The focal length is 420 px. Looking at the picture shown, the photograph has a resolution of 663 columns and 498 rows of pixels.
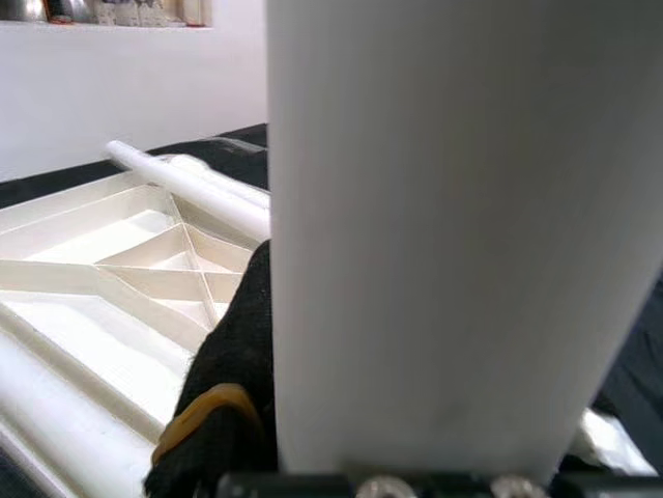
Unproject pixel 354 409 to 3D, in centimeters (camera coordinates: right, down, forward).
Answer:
(0.3, 2.4, 6.1)

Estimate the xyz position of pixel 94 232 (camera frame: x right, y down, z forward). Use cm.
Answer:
(-23.3, -1.0, 40.8)

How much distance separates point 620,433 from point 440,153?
6.2 cm

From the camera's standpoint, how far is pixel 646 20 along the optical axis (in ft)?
0.129

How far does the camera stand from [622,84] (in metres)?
0.041

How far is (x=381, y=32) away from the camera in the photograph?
40mm

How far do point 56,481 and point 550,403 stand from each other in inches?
9.34

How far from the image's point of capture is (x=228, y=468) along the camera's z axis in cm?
6.4

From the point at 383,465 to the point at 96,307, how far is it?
12.45 inches

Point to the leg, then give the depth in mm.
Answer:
(465,229), 47 mm

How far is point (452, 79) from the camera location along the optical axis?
41 mm

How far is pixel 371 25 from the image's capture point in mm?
40

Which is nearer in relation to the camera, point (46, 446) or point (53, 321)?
point (46, 446)

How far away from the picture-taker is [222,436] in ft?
0.219

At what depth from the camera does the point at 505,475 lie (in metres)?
0.064

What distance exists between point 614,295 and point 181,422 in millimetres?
67

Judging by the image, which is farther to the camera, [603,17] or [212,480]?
[212,480]
